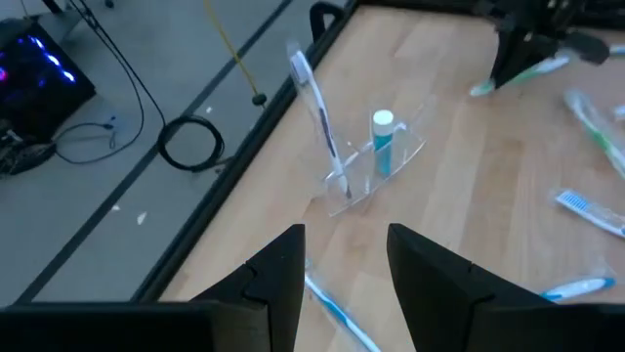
In the photo, the toothbrush at (598, 214) appears, relative to the white cap at (383, 116), more to the right.
Sliding the white cap at (383, 116) over to the toothbrush at (598, 214) would move it in the image in this vertical direction: down.
